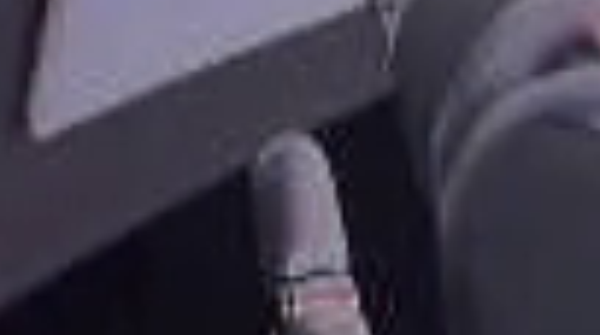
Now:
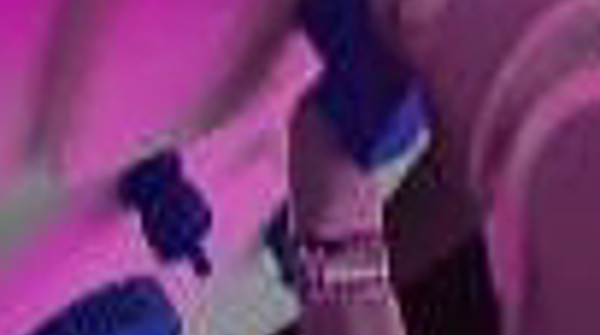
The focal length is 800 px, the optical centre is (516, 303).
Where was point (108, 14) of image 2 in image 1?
out of view
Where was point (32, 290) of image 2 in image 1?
out of view
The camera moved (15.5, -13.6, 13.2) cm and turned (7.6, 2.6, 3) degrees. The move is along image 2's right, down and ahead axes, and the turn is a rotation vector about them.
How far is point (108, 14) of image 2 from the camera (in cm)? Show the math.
Same point in image 1: out of view, so can't triangulate
Depth by eye ≈ 10.0 cm
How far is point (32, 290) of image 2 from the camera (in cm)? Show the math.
Same point in image 1: out of view, so can't triangulate
Depth by eye ≈ 14.3 cm
